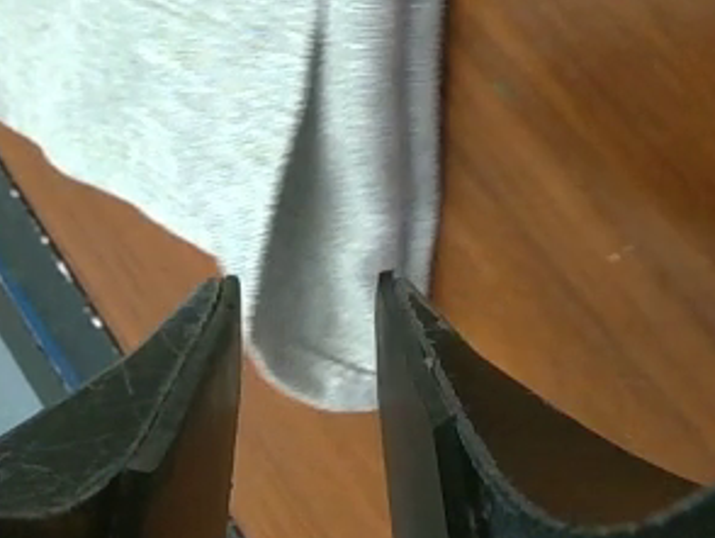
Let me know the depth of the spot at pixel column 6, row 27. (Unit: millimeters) 296 millimeters
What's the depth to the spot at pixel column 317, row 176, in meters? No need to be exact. 0.19 meters
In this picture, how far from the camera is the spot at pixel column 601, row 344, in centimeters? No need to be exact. 18 centimeters
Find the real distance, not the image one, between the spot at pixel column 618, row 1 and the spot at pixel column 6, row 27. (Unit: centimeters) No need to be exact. 22 centimeters
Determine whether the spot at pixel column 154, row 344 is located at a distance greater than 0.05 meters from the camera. yes
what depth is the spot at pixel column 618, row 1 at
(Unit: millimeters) 145 millimeters
